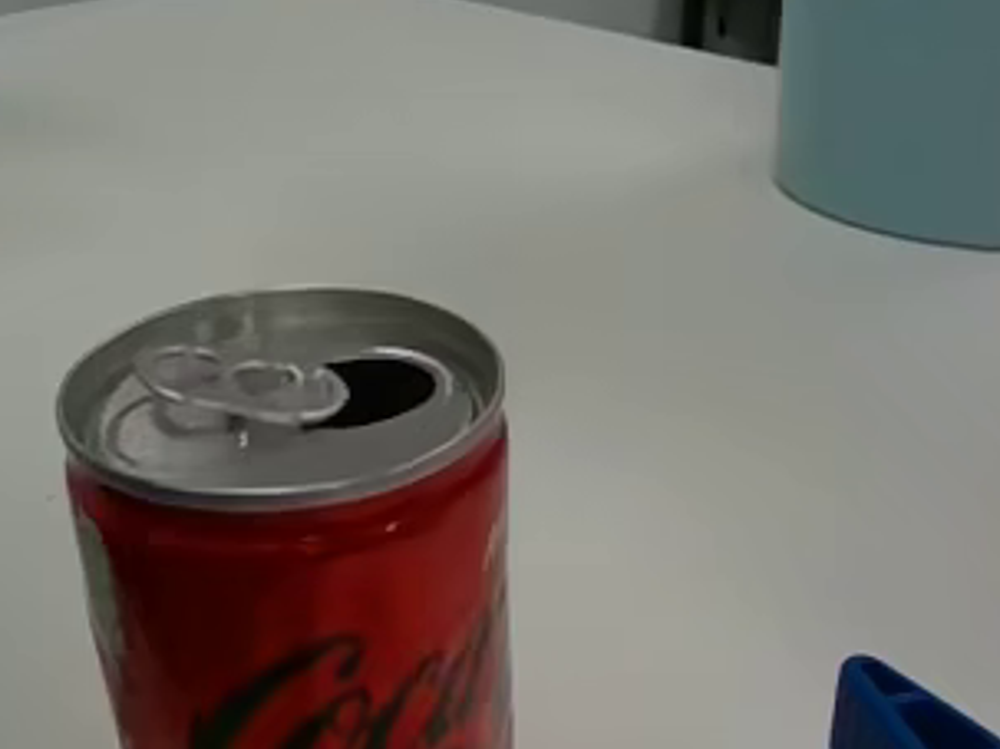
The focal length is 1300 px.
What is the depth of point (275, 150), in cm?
58.5
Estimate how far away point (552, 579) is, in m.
0.284
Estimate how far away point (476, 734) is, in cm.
15.8
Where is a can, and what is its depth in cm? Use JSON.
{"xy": [301, 701], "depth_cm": 13.9}
